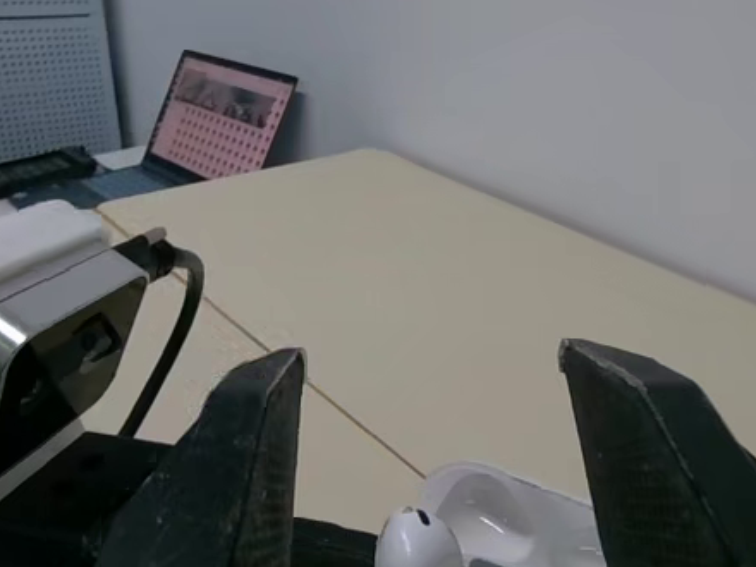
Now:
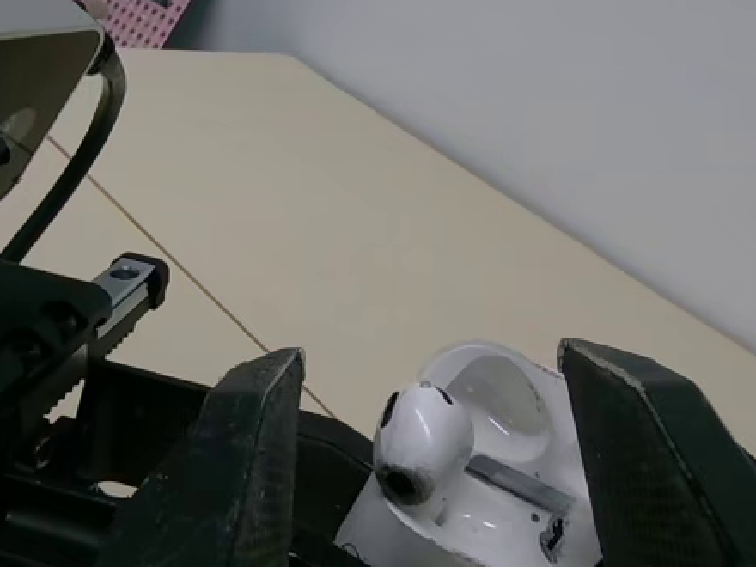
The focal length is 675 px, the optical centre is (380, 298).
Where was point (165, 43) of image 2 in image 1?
[266, 159]
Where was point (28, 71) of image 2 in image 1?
[94, 317]
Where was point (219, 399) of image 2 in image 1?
on the gripper
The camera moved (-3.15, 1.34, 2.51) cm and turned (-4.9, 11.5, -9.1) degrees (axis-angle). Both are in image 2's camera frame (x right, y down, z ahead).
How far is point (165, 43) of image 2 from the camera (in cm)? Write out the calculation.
Match in image 1: (266, 159)
Lens distortion: small
With the camera's turn undone = (266, 159) rotated by (4.9, -11.5, 9.1) degrees = (147, 59)
Shift in x = 147 - 165 = -18 px
Pixels from centre = 147 - 380 = -233 px
Depth = (focal length × move right - pixels from centre × move ahead) / shift = (675 × (-3.15) - (-233) × 2.51) / (-18) = (-2126.25 - (-584.83)) / (-18) = -1541.42 / (-18) = 85.6 cm
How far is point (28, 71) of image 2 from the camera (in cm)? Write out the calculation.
Match in image 1: (94, 317)
Lens distortion: small
With the camera's turn undone = (94, 317) rotated by (4.9, -11.5, 9.1) degrees = (-79, 195)
Shift in y = 195 - 71 = 124 px
Pixels from centre = 195 - 298 = -103 px
Depth = (focal length × move down - pixels from centre × move ahead) / shift = (675 × 1.34 - (-103) × 2.51) / 124 = (904.5 - (-258.53)) / 124 = 1163.03 / 124 = 9.4 cm
